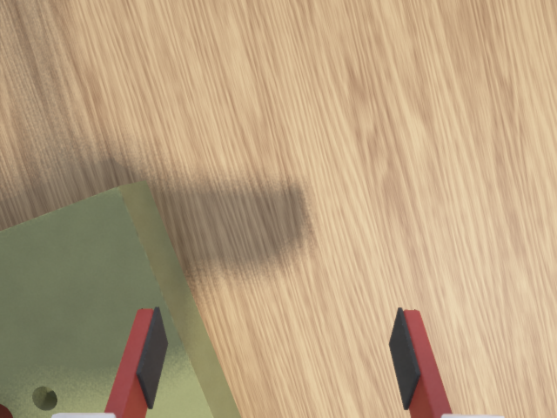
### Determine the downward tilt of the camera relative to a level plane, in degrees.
80°

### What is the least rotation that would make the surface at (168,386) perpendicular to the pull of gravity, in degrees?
0°

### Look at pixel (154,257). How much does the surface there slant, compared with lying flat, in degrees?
90°

